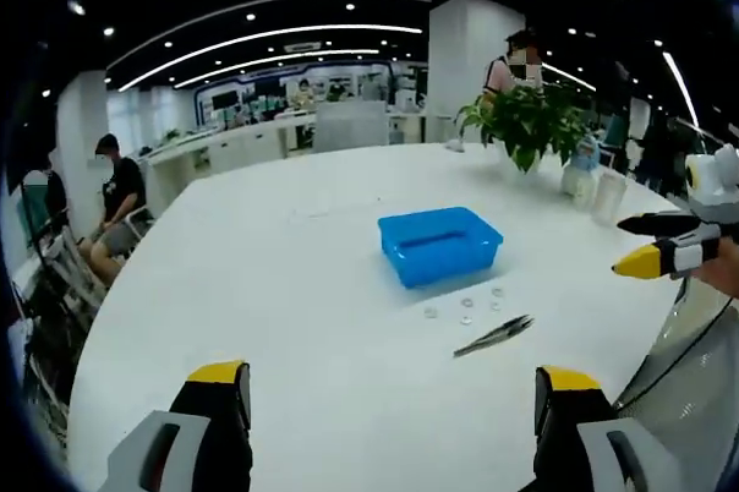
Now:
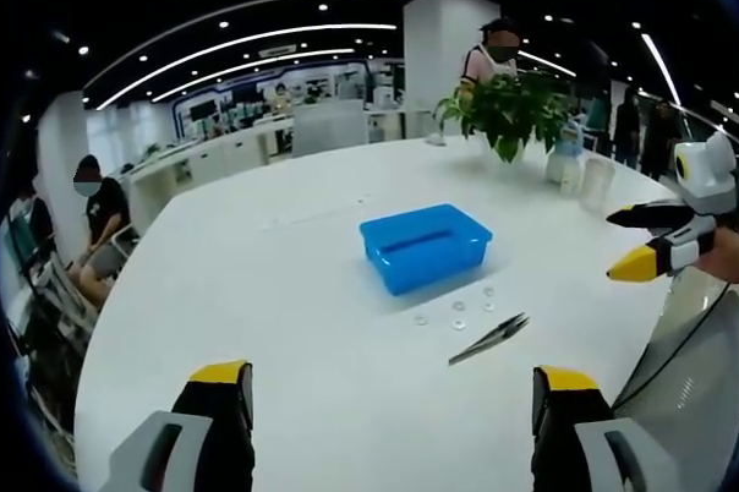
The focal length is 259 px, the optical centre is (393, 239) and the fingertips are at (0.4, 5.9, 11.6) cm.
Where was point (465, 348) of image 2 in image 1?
[471, 342]
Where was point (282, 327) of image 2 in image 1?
[292, 316]
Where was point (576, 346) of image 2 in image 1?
[579, 351]
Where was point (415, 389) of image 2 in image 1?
[420, 380]
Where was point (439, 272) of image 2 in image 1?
[451, 270]
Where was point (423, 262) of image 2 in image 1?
[437, 259]
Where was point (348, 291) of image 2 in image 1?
[362, 283]
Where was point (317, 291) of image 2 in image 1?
[332, 282]
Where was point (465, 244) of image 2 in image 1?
[477, 245]
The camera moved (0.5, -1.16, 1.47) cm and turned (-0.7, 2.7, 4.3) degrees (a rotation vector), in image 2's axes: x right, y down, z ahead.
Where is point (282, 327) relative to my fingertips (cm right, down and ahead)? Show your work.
Same point in image 1: (292, 316)
Lens distortion: too large to triangulate
Depth by eye: about 29.8 cm
Right of the camera: about -14.4 cm
Down from the camera: about 11.3 cm
From the fingertips = (right, down, depth) - fingertips = (-14.4, 11.3, 29.8) - (0.4, 5.9, 11.6) = (-14.8, 5.4, 18.2) cm
Between the fingers? no
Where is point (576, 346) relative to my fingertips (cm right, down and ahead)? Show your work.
Same point in image 1: (579, 351)
Lens distortion: too large to triangulate
Depth by eye: about 24.3 cm
Right of the camera: about 22.9 cm
Down from the camera: about 13.4 cm
From the fingertips = (right, down, depth) - fingertips = (22.9, 13.4, 24.3) - (0.4, 5.9, 11.6) = (22.5, 7.5, 12.7) cm
Between the fingers? no
